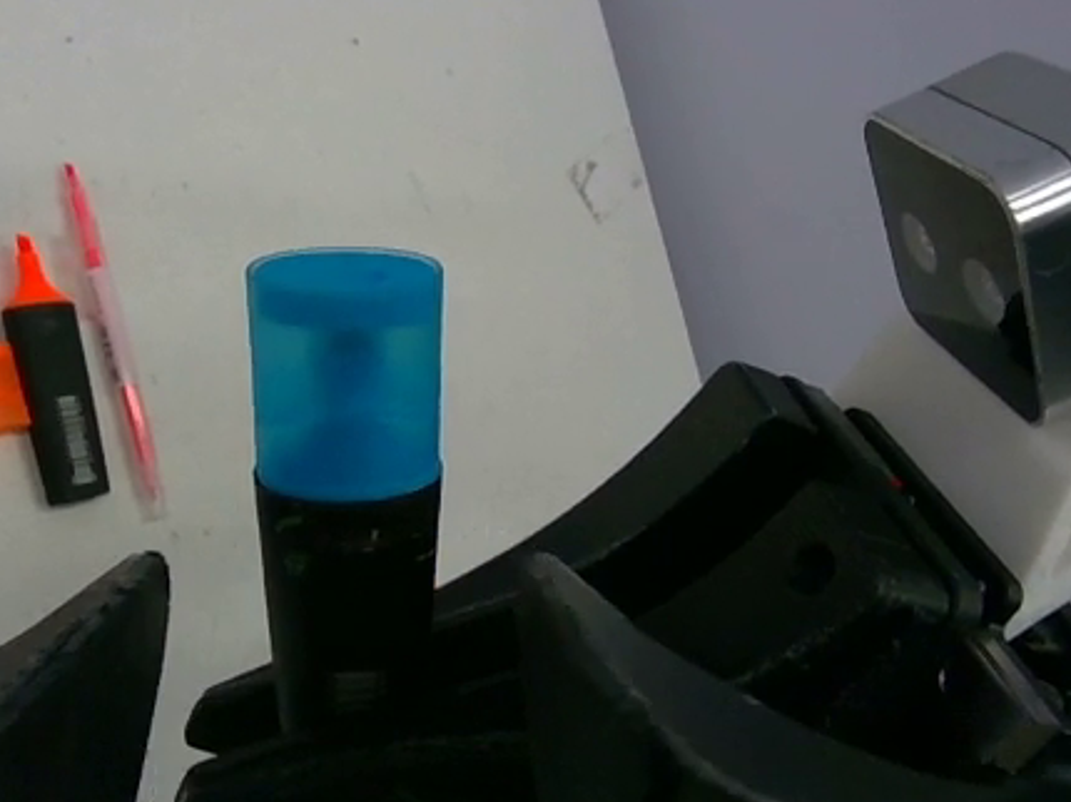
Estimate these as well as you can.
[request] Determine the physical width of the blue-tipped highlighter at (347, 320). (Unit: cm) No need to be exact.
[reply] 3 cm
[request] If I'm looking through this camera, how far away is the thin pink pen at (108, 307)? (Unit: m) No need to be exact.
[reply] 0.38 m
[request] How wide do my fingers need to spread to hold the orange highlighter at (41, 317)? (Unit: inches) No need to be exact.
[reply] 1 in
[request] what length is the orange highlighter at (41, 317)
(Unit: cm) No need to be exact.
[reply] 10 cm
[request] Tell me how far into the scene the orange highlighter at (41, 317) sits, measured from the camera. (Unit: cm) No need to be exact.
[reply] 35 cm
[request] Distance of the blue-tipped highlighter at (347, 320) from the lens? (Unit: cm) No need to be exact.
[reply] 12 cm
